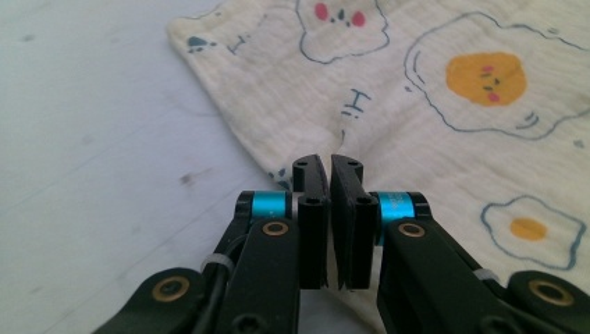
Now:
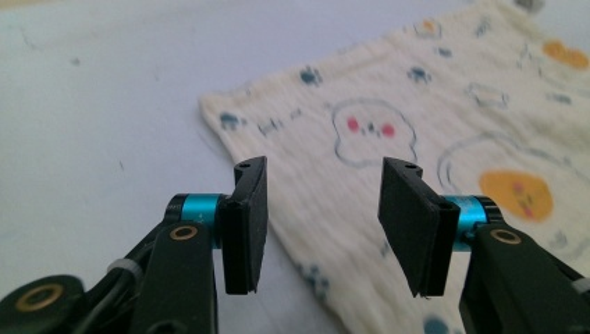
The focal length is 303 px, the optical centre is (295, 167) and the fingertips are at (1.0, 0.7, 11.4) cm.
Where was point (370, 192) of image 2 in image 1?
[343, 91]
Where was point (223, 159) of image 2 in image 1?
[192, 85]
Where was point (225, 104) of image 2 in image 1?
[194, 29]
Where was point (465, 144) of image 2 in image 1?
[438, 28]
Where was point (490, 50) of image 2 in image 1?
out of view
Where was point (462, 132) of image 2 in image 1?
[437, 16]
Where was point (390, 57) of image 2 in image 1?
out of view
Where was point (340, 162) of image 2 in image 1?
[305, 59]
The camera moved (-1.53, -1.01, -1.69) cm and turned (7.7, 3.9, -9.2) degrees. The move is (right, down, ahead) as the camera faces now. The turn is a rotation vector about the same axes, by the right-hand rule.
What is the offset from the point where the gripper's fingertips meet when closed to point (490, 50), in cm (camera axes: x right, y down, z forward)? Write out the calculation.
Same point in image 1: out of view, so can't triangulate
Estimated depth ≈ 25.5 cm
Right of the camera ≈ 16.6 cm
Down from the camera ≈ -9.9 cm
From the fingertips = (right, down, depth) - fingertips = (16.6, -9.9, 25.5) - (1.0, 0.7, 11.4) = (15.6, -10.6, 14.1) cm
If I closed now, would that point be between the fingertips? no
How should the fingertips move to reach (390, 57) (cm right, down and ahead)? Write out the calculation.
Same point in image 1: out of view, so can't triangulate
Estimated depth ≈ 23.5 cm
Right of the camera = (x - centre x) * depth / focal length = (390 - 295) * 23.5 / 303 = 7.4 cm
Down from the camera = (y - centre y) * depth / focal length = (57 - 167) * 23.5 / 303 = -8.5 cm
From the fingertips = (right, down, depth) - fingertips = (7.4, -8.5, 23.5) - (1.0, 0.7, 11.4) = (6.4, -9.2, 12.1) cm
If I closed now, would that point be between the fingertips? no
